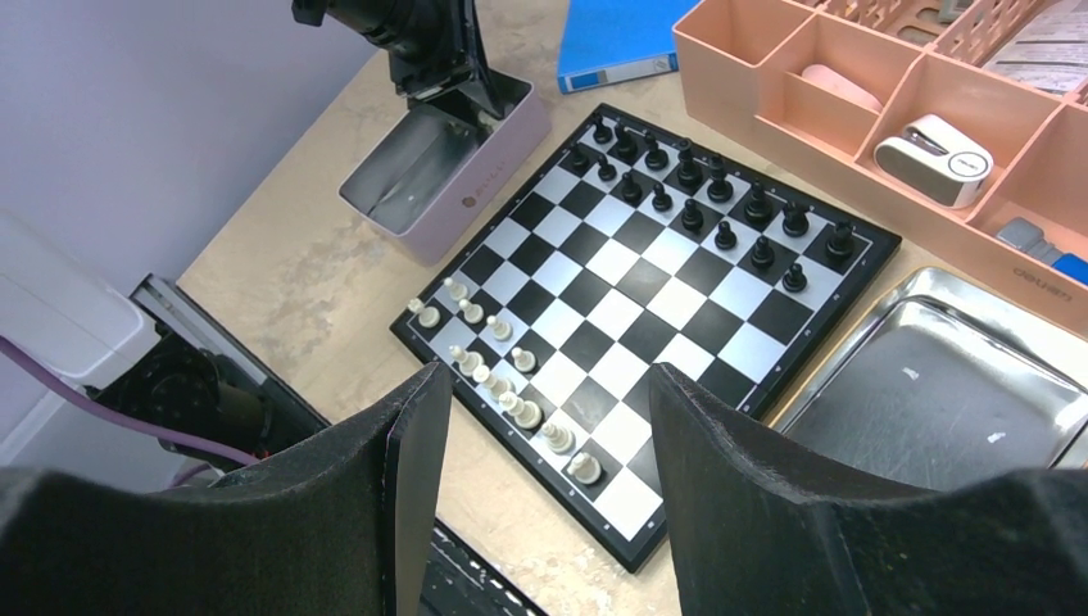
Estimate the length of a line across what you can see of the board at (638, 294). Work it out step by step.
Physical span ≈ 27.9 cm
Opposite edges: (510, 452), (743, 167)
Apparent span = sqrt((743 - 510)^2 + (452 - 167)^2) = 368 px
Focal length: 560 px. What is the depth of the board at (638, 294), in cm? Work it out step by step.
Distance = focal length * physical span / apparent span = 560 * 27.9 / 368 = 42.5 cm
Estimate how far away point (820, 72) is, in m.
0.403
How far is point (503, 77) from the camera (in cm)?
52.7
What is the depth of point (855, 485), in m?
0.067
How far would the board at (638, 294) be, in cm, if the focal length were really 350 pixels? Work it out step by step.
Distance = focal length * physical span / apparent span = 350 * 27.9 / 368 = 26.5 cm
